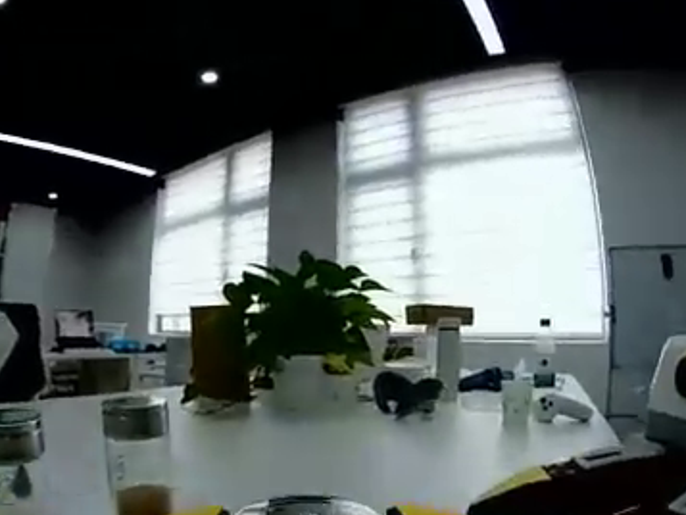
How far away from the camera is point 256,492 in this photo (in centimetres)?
37.8

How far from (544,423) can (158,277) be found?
3.980m

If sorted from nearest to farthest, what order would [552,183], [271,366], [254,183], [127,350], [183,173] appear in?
[271,366] → [552,183] → [127,350] → [254,183] → [183,173]

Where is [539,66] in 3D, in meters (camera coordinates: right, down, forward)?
(1.300, -1.326, 2.263)

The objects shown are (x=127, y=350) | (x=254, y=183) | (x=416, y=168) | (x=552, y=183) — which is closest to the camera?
(x=552, y=183)

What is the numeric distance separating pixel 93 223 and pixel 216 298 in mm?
2724

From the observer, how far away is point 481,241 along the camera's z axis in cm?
231.6

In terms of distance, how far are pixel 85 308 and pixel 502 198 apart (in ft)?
15.800

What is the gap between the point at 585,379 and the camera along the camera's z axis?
176.9 cm

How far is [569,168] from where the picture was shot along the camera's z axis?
2089 mm

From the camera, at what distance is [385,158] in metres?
2.752

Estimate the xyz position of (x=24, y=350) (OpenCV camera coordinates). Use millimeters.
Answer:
(-807, 198, 771)

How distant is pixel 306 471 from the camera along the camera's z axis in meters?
0.457

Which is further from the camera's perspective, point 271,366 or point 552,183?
point 552,183

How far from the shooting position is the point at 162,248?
3.967 metres

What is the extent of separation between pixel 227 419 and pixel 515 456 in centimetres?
55.1

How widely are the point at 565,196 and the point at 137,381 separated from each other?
9.900ft

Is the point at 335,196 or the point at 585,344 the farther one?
the point at 335,196

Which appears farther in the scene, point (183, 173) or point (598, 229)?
point (183, 173)

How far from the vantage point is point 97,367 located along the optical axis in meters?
2.749

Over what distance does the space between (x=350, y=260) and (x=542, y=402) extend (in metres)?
2.076

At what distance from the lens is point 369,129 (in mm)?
2856

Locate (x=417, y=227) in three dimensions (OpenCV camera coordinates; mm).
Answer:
(475, -197, 2549)
